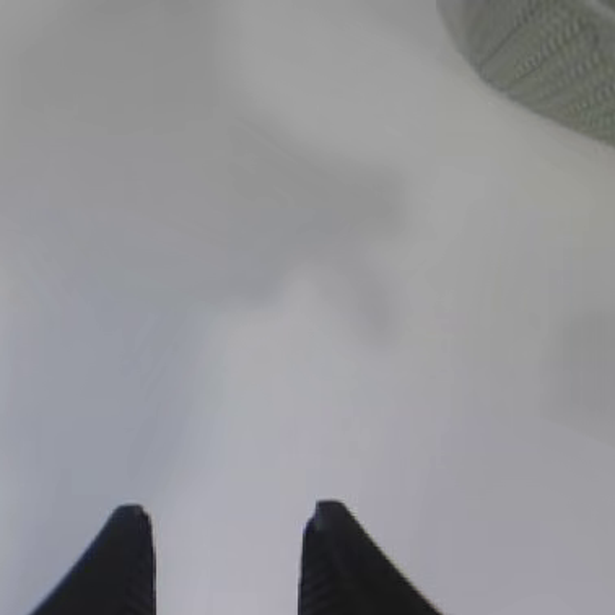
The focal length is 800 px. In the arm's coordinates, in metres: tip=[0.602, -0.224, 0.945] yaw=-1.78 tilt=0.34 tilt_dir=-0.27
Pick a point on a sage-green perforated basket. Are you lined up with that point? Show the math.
Sage-green perforated basket: at (588, 72)
Spot straight below the gripper: (206, 393)
Error right in the picture ≈ 0.108 m
Error up in the picture ≈ 0.097 m
Picture right, in the arm's axes = (cos(yaw), sin(yaw)) = (cos(-1.78), sin(-1.78)) = (-0.208, -0.978)
Picture up, in the arm's axes = (-sin(yaw), cos(yaw)) = (0.978, -0.208)
Move = error right · picture right + error up · picture up = 0.108 · (-0.208, -0.978) + 0.097 · (0.978, -0.208) = (0.072, -0.126) m
New position = tip + move = (0.602, -0.224) + (0.072, -0.126) = (0.674, -0.350) m
Length of the move = √(0.072² + (-0.126)²) = 0.145 m
Lined up (within 0.02 m)? 0.145 ≥ 0.02, so no
